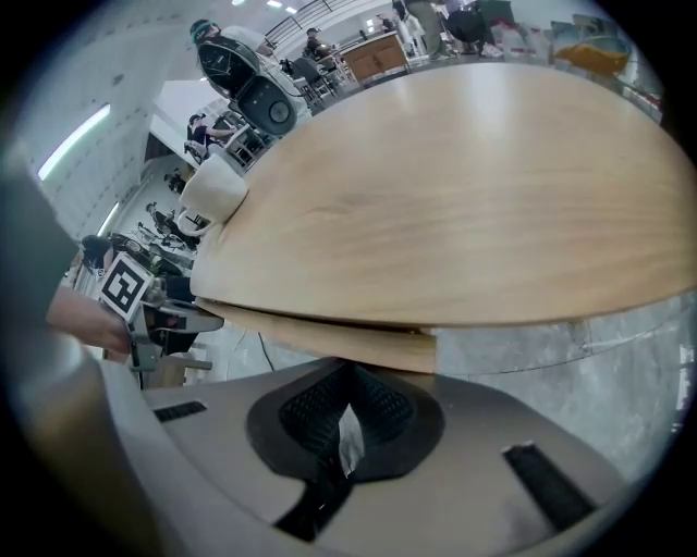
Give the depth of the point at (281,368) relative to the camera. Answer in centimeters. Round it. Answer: 64 cm
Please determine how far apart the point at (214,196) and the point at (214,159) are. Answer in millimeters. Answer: 63 mm
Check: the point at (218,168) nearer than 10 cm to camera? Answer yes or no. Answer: No
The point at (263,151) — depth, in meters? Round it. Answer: 2.39 m
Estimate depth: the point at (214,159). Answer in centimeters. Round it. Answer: 18 cm
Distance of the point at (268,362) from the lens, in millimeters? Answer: 690 mm
